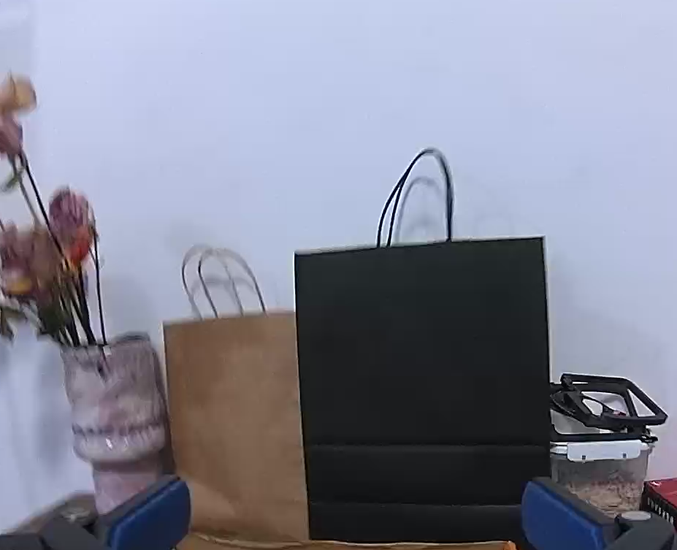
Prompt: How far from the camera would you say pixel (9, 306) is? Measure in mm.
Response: 621 millimeters.

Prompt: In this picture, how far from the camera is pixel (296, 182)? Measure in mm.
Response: 661 millimeters.

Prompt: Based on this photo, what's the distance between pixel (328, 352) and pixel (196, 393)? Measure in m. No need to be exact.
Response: 0.21 meters.

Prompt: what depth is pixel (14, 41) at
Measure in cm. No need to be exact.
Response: 82 centimeters.

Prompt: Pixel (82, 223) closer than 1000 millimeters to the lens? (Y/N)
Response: Y.

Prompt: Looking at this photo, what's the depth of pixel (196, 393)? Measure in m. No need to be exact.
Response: 0.65 meters.

